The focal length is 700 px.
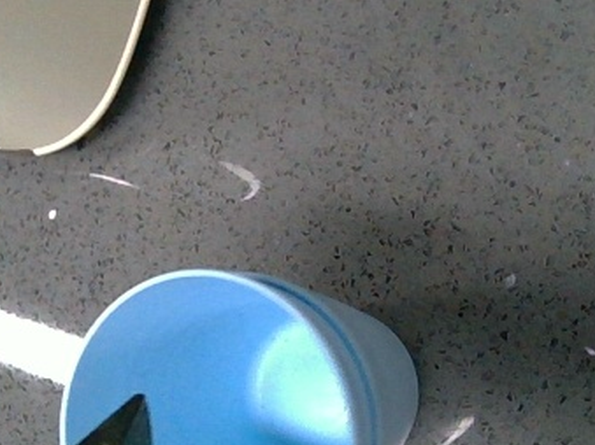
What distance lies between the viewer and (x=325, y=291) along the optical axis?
0.26 metres

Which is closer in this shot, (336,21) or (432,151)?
(432,151)

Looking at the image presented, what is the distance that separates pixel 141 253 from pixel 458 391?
0.452 feet

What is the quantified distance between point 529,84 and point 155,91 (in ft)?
0.49

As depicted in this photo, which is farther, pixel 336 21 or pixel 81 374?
pixel 336 21

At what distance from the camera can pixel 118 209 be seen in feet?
0.97

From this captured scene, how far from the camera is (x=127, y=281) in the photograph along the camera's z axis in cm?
28.7

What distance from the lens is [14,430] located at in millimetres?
297

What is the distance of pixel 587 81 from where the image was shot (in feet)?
0.76

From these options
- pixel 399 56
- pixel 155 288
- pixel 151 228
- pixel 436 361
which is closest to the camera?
pixel 155 288

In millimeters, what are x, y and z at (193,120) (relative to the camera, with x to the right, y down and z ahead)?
(-42, -42, 288)

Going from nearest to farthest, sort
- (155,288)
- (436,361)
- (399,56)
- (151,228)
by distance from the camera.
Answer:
(155,288) → (436,361) → (399,56) → (151,228)

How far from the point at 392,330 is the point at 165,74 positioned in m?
0.14

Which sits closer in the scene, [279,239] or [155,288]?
[155,288]

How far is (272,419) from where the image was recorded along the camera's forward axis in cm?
24.6

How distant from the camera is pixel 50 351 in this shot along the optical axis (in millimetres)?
296

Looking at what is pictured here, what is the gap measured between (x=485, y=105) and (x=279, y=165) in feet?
0.26

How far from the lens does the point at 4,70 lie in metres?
0.24

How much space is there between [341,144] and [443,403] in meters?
0.10

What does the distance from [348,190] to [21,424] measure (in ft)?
0.56

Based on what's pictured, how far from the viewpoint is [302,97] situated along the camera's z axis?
27.1 cm

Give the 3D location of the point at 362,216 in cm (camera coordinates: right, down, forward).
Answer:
(2.4, -0.2, 25.4)

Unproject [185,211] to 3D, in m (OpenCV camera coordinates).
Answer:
(-0.045, -0.004, 0.283)
